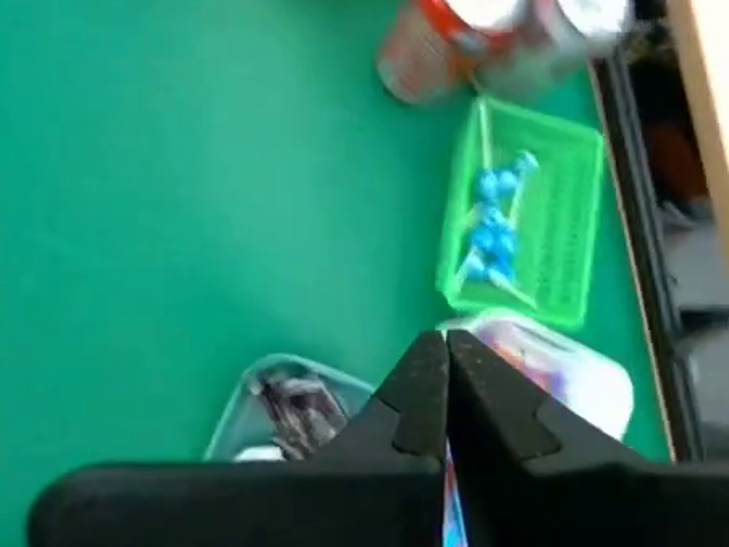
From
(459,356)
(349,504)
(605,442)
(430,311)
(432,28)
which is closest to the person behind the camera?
(349,504)

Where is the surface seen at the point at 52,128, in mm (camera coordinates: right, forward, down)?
(-204, 354, -95)

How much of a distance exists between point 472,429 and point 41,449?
1.158ft

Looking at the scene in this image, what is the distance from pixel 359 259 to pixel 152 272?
145 mm

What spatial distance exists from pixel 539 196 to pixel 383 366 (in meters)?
0.193

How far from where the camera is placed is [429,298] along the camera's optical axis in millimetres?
413

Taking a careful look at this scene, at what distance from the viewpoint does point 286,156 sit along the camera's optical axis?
0.391m

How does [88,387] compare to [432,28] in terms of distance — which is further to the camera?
[88,387]

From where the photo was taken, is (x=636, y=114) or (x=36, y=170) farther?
(x=636, y=114)

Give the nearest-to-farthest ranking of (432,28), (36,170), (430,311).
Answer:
(432,28) → (36,170) → (430,311)

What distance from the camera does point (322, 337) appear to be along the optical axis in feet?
1.282

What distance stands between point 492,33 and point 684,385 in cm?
35.4

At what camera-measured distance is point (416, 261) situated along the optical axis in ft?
1.352

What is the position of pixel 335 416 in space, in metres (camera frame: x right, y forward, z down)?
(-0.019, 0.360, 0.097)

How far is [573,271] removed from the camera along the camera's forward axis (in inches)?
15.82

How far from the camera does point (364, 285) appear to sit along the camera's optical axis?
15.77 inches

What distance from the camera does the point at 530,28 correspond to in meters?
0.342

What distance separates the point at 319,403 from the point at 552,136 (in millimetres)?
268

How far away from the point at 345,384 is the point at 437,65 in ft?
0.743

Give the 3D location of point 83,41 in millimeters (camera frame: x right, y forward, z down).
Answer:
(-189, 362, -156)

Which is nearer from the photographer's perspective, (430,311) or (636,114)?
(430,311)

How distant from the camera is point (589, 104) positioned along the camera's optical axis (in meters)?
0.459

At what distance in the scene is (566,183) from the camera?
423 mm
